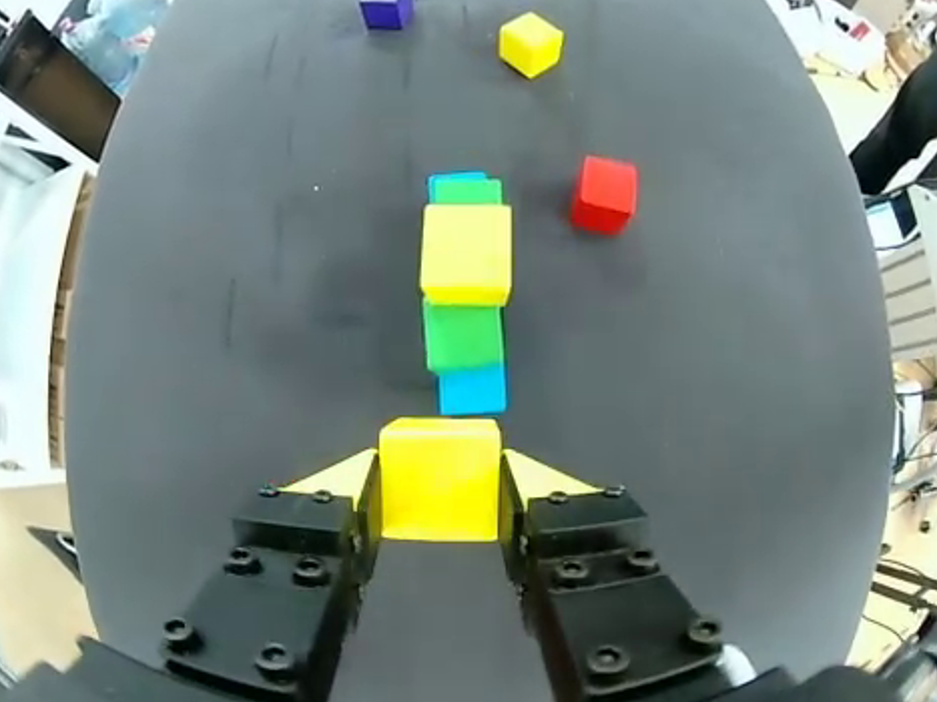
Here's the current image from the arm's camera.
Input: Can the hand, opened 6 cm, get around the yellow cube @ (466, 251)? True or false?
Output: true
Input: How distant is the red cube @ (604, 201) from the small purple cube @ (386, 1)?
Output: approximately 21.7 cm
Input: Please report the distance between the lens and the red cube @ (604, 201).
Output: approximately 20.6 cm
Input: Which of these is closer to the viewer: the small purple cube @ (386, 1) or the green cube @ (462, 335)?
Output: the green cube
